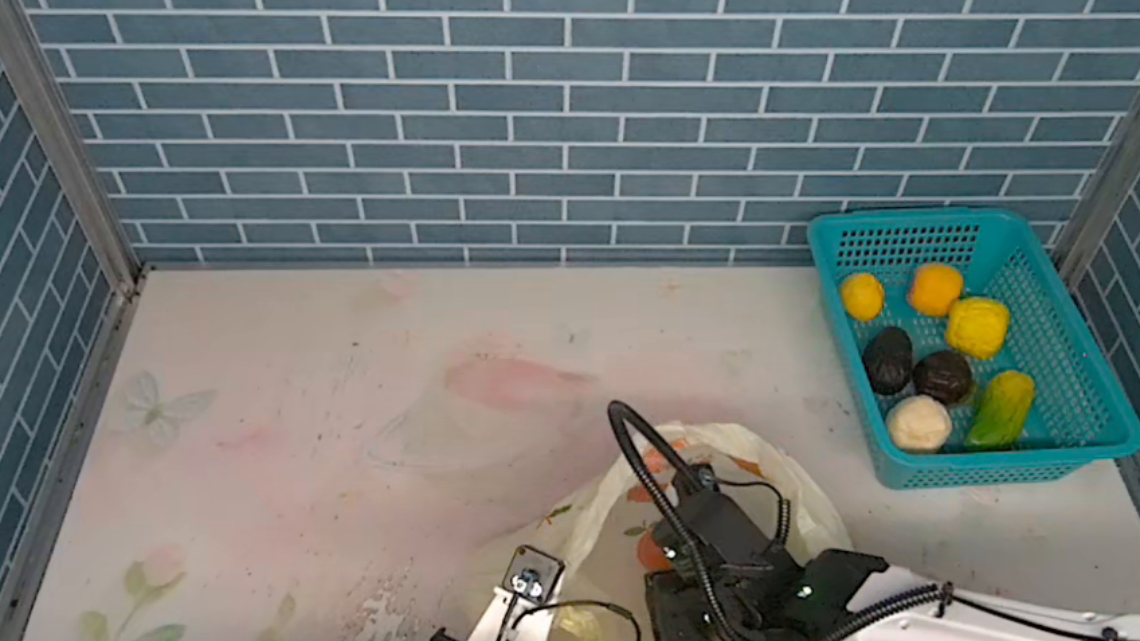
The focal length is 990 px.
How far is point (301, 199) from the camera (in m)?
1.202
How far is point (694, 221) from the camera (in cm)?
123.4
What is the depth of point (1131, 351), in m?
1.163
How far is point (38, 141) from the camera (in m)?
1.091
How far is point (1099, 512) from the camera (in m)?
1.028
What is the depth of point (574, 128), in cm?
111.8
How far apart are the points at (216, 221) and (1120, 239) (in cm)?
109.7
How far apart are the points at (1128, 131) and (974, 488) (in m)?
0.451
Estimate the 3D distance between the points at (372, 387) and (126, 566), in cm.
31.3
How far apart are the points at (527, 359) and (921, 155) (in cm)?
51.7
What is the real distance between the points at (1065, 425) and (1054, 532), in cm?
11.7
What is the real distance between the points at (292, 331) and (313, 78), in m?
0.297
